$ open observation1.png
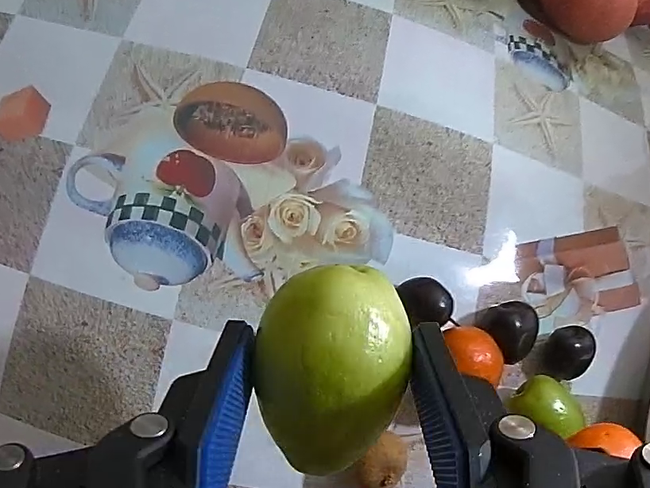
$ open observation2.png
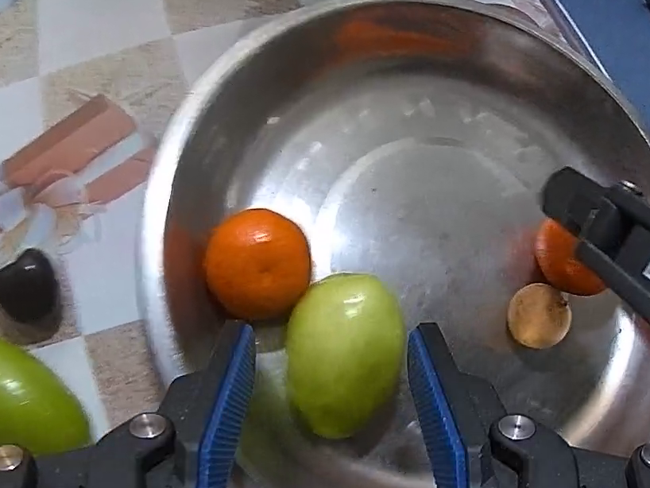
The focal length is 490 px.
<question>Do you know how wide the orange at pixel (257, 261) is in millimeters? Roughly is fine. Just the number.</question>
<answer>35</answer>
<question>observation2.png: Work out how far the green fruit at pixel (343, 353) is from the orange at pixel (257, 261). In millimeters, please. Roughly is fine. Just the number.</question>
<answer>38</answer>
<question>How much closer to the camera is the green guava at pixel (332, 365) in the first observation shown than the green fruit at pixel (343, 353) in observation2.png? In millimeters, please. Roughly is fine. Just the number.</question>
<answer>39</answer>
